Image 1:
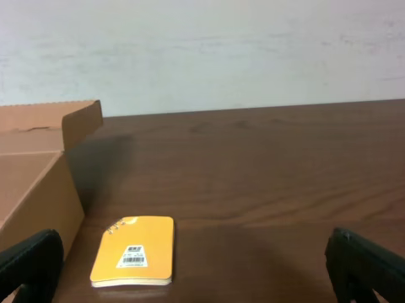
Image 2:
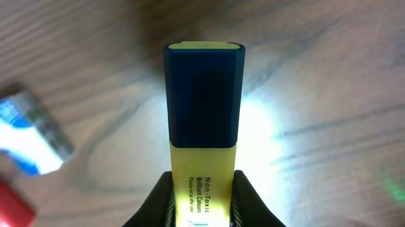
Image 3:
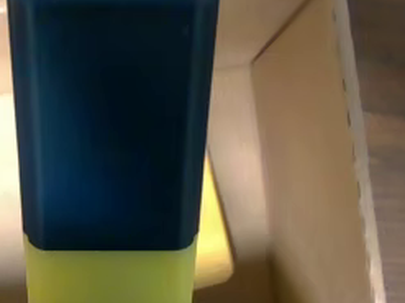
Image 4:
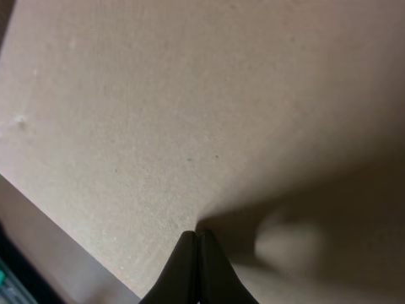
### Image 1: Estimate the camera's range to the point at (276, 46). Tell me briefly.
Somewhere near 551 millimetres.

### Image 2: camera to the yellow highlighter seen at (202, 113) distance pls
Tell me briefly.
About 67 millimetres.

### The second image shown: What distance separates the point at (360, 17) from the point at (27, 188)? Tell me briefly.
262 millimetres

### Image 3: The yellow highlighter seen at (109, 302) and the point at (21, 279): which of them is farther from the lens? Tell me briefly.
Farther: the point at (21, 279)

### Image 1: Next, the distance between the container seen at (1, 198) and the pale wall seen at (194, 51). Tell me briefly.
About 412 millimetres.

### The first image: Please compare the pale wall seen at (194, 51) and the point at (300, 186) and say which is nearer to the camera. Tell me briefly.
Should be the point at (300, 186).

